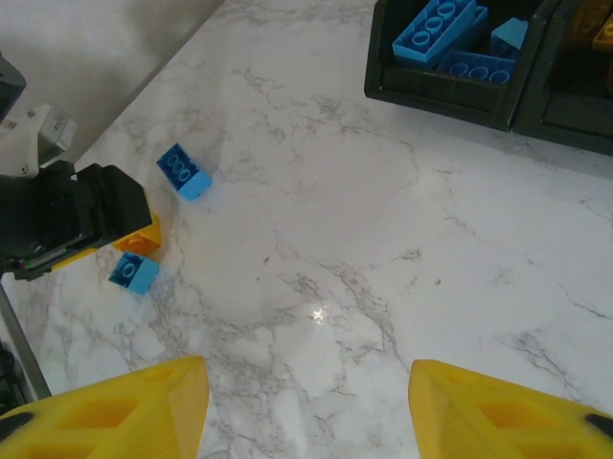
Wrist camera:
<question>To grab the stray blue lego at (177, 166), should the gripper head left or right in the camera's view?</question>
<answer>left</answer>
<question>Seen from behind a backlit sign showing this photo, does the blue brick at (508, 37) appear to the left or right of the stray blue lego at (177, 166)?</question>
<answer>left</answer>
